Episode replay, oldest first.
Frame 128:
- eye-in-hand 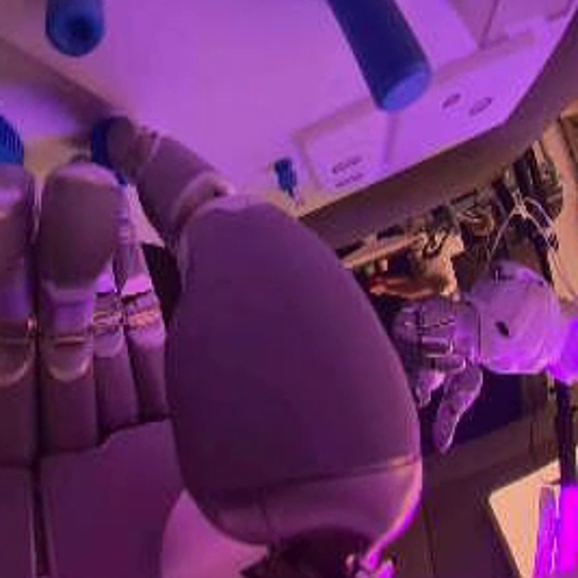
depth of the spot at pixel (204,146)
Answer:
Approximately 138 mm
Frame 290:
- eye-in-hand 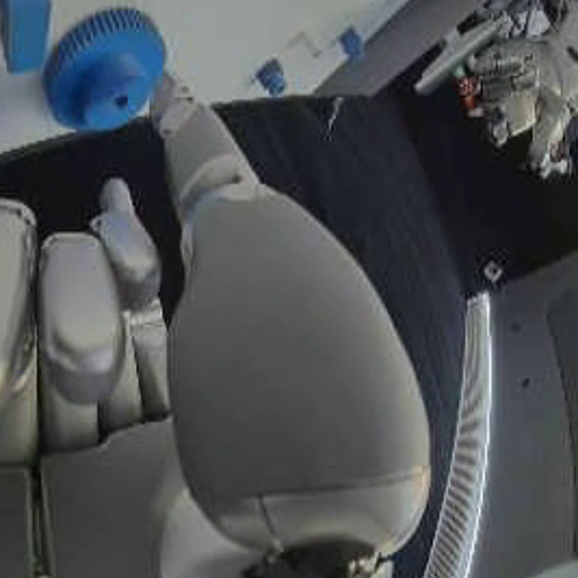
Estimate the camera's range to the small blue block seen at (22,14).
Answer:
Approximately 39 mm
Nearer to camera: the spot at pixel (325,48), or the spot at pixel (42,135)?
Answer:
The spot at pixel (42,135)
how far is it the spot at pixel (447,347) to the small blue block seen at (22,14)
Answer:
Approximately 2040 mm
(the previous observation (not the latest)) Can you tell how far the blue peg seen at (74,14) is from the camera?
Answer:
Approximately 35 mm
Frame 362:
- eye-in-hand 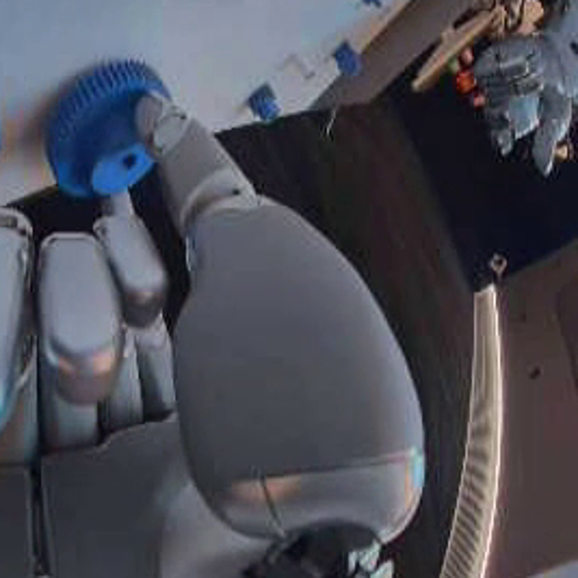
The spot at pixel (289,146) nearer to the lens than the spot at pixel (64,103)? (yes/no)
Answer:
No
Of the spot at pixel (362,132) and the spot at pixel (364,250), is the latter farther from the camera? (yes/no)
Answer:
No
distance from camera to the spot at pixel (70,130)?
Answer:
Approximately 84 mm
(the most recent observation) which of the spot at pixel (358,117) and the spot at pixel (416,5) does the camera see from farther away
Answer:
The spot at pixel (358,117)
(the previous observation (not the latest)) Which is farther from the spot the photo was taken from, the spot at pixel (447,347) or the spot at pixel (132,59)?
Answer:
The spot at pixel (447,347)
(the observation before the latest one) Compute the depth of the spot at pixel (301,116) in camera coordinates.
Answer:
Approximately 1029 mm
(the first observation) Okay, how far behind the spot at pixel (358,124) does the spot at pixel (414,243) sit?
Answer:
Approximately 1400 mm
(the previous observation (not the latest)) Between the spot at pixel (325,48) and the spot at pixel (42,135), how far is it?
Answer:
Approximately 266 mm
